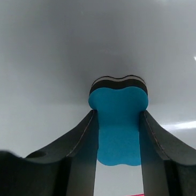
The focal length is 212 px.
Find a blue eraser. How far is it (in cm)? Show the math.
Position in the image: (118, 131)
Edge pixels: (118, 78), (118, 164)
Size in pixels = 164 - 78 = 86 px
Actual size ≈ 6.6 cm
Distance from the camera = focal length × actual size / size in pixels = 212 × 6.6 / 86 = 16.3 cm
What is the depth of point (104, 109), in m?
0.150
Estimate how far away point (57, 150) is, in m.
0.079
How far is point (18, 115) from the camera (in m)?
0.182
